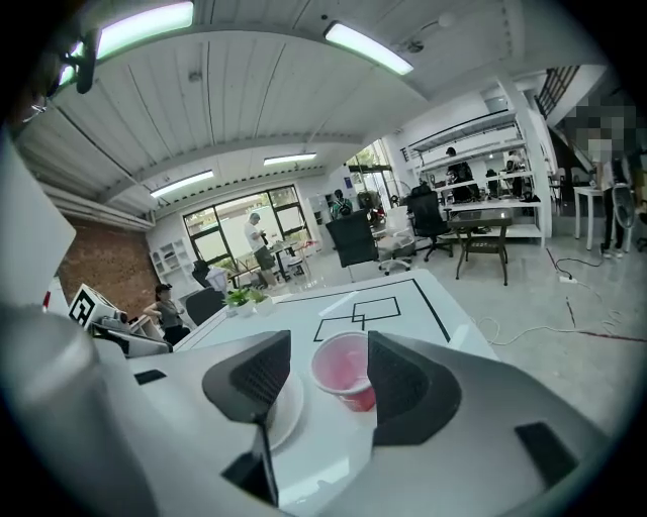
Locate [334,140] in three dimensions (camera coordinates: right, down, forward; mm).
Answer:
(239, -2683, 2956)

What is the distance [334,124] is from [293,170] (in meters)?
2.118

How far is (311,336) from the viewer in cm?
28.6

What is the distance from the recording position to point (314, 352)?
146 mm

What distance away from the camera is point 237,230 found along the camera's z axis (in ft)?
13.093

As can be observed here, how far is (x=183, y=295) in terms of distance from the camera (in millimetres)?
2924

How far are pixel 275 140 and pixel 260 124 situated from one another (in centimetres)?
49.3

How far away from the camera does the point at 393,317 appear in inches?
10.23

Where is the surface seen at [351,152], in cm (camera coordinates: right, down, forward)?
(76.5, -293.1, 369.0)

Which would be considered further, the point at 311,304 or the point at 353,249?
the point at 353,249

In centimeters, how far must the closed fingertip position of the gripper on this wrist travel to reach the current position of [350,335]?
7.1

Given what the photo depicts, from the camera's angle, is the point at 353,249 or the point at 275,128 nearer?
the point at 353,249

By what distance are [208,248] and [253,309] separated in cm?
434.8

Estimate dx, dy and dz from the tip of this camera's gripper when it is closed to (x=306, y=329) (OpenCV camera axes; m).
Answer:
(-0.029, 0.101, 0.206)

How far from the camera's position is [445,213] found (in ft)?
6.851

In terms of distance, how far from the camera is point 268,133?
7.271 feet

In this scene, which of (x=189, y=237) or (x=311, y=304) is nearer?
(x=311, y=304)

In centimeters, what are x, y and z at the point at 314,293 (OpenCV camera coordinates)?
(-2.7, 11.0, 47.8)

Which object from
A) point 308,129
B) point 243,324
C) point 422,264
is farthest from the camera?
point 308,129

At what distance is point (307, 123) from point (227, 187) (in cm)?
267.0

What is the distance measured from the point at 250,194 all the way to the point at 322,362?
192.77 inches

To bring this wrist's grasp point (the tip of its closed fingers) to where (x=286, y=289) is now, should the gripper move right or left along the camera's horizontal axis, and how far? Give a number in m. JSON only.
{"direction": "left", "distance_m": 0.726}

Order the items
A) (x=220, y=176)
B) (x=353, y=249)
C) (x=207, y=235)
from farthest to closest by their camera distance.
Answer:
(x=207, y=235)
(x=220, y=176)
(x=353, y=249)

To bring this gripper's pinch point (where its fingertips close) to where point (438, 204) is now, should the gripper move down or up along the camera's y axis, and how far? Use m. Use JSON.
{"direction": "up", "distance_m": 0.932}

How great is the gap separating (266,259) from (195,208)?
267.4cm

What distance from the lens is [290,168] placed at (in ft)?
13.377

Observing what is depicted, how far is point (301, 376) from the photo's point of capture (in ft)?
0.658
